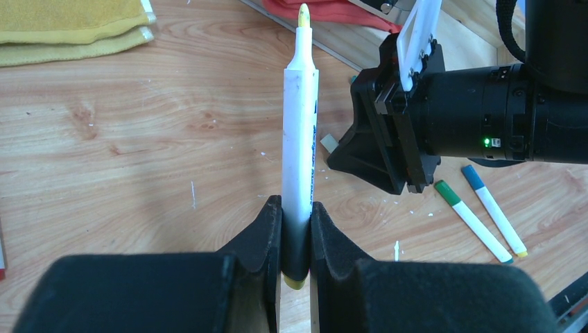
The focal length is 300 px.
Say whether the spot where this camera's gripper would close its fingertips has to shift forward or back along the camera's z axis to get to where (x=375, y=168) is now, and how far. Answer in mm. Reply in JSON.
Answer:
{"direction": "forward", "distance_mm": 89}

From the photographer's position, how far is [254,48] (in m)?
0.310

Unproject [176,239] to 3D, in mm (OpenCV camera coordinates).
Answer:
(-90, 51, 219)

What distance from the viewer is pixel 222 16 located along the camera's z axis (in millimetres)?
308

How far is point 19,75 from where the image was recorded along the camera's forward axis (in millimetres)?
216

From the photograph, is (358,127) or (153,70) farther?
(153,70)

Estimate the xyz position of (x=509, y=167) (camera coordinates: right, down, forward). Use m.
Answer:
(0.292, -0.003, 0.411)

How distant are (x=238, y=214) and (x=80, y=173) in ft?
0.379

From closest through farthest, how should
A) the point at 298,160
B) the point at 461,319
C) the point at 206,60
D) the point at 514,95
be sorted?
the point at 461,319, the point at 298,160, the point at 514,95, the point at 206,60

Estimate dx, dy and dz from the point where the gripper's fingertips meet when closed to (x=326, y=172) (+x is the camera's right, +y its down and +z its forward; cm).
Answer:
(2.7, -1.6, 14.1)

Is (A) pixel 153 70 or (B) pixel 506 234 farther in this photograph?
(B) pixel 506 234

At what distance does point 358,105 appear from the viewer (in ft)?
0.639

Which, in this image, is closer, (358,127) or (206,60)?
(358,127)

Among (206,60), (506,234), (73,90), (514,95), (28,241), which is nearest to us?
(514,95)

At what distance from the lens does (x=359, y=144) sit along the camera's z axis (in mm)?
238

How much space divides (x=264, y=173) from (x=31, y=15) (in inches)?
8.38

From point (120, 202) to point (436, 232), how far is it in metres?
0.297

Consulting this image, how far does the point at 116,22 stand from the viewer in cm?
24.5

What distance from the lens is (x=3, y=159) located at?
19.5cm

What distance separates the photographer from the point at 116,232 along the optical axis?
206 millimetres

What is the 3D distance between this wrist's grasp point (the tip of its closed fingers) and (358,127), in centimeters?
9.0

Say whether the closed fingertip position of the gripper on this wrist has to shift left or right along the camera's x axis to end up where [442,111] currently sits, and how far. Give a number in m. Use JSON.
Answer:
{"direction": "right", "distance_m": 0.087}

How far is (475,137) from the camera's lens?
17.2 centimetres

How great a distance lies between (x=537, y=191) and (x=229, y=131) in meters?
0.429

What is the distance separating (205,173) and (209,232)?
0.048 meters

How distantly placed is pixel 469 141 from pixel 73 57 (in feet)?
0.958

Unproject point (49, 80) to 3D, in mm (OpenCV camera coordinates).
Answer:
(-188, -67, 223)
